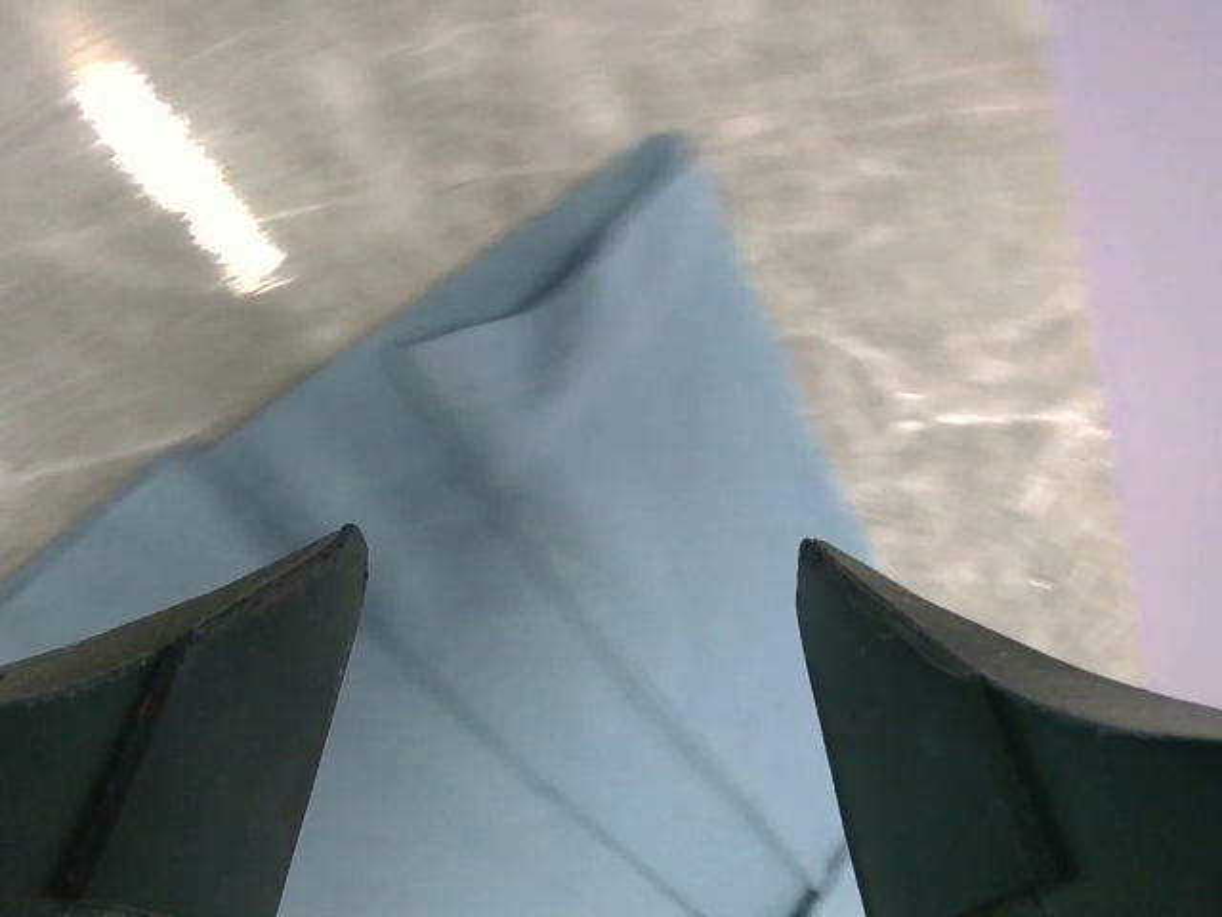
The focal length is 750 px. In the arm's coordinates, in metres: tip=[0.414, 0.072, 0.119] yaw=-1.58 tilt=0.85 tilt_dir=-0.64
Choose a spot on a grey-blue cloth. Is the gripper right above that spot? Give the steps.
Grey-blue cloth: at (579, 472)
Where the gripper would land: (406, 454)
Gap right in the picture ≈ 0.062 m
Gap up in the picture ≈ -0.013 m
Picture right, in the arm's axes = (cos(yaw), sin(yaw)) = (cos(-1.58), sin(-1.58)) = (-0.009, -1.000)
Picture up, in the arm's axes = (-sin(yaw), cos(yaw)) = (1.000, -0.009)
Move = gap right × picture right + gap up × picture up = 0.062 × (-0.009, -1.000) + (-0.013) × (1.000, -0.009) = (-0.014, -0.062) m
Target = tip + move = (0.414, 0.072) + (-0.014, -0.062) = (0.400, 0.010) m
Length of the move = √((-0.014)² + (-0.062)²) = 0.064 m
Lined up (within 0.02 m)? 0.064 ≥ 0.02, so no
